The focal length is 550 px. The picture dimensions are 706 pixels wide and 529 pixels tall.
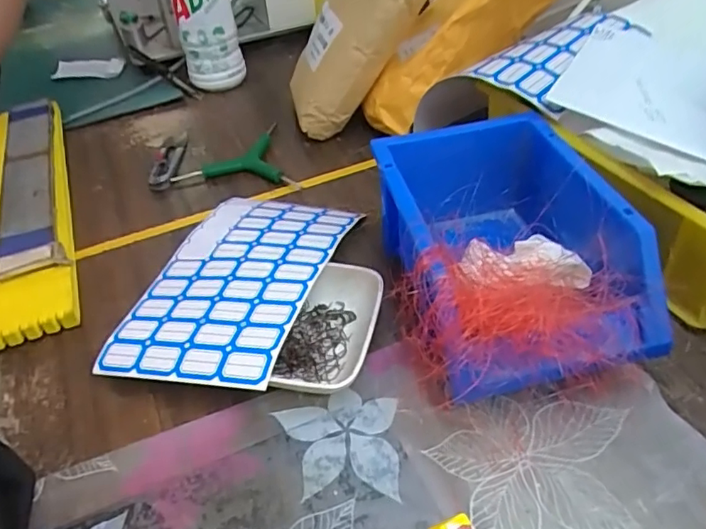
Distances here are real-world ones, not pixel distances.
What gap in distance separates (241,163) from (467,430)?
327 millimetres

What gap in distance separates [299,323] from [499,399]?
13.2 cm

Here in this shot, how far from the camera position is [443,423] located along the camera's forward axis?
0.30 m

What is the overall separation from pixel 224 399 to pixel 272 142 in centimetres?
29.8

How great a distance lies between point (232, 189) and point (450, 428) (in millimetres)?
298

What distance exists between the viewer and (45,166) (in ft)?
1.61

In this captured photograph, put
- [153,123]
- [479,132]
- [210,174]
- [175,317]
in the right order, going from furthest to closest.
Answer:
[153,123] > [210,174] > [479,132] > [175,317]

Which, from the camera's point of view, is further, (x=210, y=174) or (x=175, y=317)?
(x=210, y=174)

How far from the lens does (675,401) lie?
0.30 metres

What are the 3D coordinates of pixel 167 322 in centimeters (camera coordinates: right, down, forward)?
(-11.6, 3.6, 34.6)

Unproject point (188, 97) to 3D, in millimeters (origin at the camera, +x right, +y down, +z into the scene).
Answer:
(-191, -194, 640)

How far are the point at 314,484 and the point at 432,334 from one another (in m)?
0.10

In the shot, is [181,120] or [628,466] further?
[181,120]

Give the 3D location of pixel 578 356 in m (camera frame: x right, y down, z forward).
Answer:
(0.112, 0.046, 0.274)

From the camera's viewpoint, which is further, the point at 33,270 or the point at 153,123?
the point at 153,123

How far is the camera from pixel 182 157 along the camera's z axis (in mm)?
547

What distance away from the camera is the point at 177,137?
0.57 m

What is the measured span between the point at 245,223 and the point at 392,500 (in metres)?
0.24

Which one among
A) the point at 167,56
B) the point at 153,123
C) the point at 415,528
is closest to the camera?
the point at 415,528

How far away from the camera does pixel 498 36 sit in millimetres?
500

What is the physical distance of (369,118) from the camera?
0.53 metres

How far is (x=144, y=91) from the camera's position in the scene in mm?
651

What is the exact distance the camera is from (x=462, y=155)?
39.6 cm
